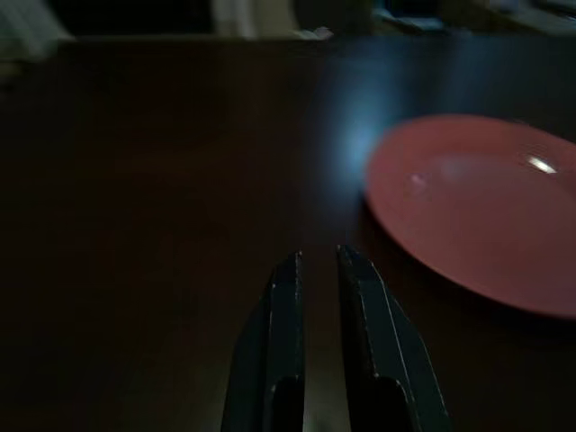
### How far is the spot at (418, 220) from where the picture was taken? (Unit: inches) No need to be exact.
10 inches.

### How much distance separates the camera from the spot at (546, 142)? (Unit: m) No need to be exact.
0.31 meters.

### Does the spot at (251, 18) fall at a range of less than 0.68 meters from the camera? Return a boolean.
False

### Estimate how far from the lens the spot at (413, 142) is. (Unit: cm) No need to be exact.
31 centimeters.

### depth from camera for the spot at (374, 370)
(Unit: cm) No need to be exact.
7 centimeters.

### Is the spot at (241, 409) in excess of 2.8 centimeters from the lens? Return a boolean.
True

